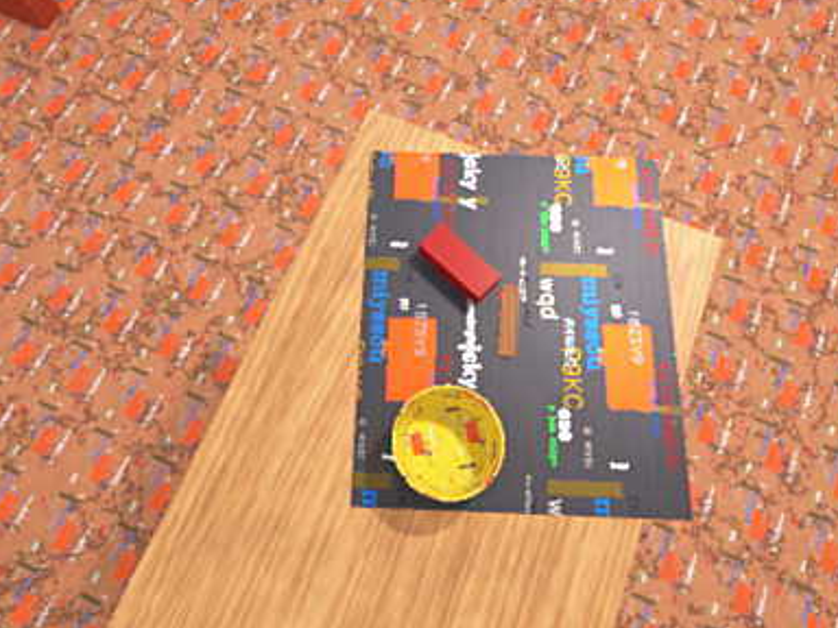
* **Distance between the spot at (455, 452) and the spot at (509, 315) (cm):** 18cm
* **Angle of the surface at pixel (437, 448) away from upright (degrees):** 90 deg
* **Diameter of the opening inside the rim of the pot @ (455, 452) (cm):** 12cm
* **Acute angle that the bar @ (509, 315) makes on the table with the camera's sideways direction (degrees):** 83 deg
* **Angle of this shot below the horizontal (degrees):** 75 deg
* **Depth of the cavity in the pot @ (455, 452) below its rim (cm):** 6cm
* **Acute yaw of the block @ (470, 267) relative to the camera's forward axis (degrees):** 51 deg
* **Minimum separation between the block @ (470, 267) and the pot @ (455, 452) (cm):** 12cm
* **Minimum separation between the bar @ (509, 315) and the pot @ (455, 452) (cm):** 8cm
